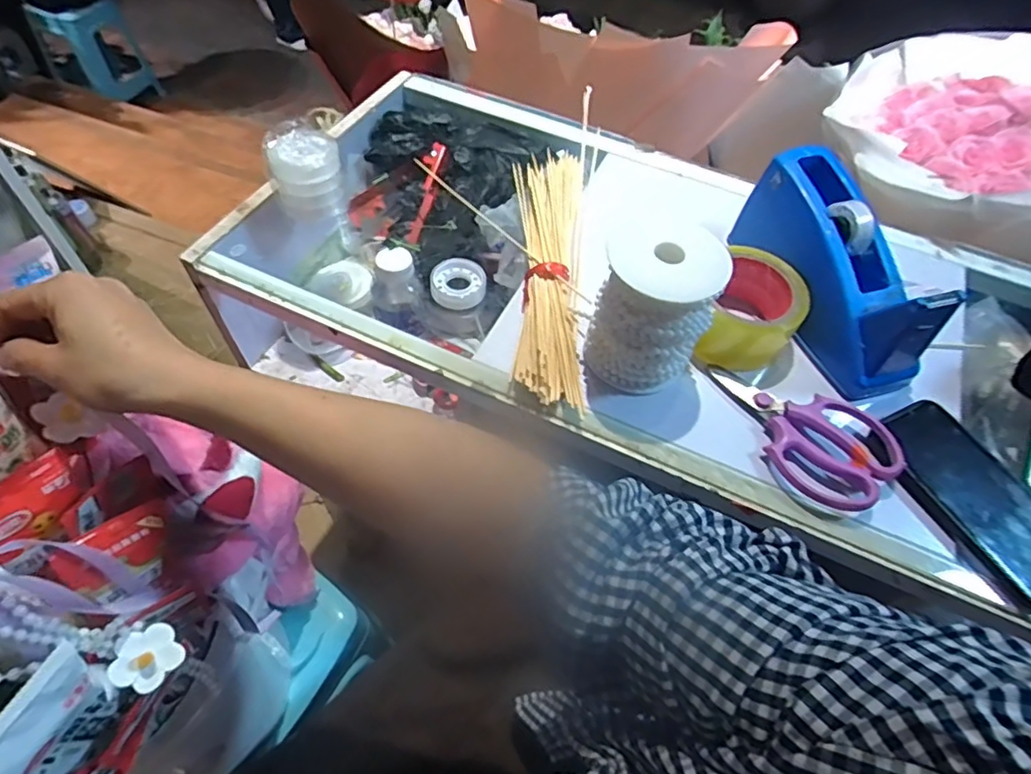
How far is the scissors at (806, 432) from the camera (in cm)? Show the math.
Edges: (705, 369), (900, 475)
Physical span across the line of sight ≈ 18.2 cm
Apparent span = sqrt((900 - 705)^2 + (475 - 369)^2) = 222 px
Focal length ≈ 590 px
Depth = focal length * physical span / apparent span = 590 * 18.2 / 222 = 48.4 cm
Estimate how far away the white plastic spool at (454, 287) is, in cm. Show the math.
Edges: (429, 284), (487, 284)
Physical span across the line of sight ≈ 5.4 cm
Apparent span = 487 - 429 = 58 px
Depth = focal length * physical span / apparent span = 590 * 5.4 / 58 = 54.9 cm
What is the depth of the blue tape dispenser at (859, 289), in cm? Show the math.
Edges: (751, 192), (919, 371)
Physical span across the line of sight ≈ 21.9 cm
Apparent span = sqrt((919 - 751)^2 + (371 - 192)^2) = 245 px
Depth = focal length * physical span / apparent span = 590 * 21.9 / 245 = 52.7 cm
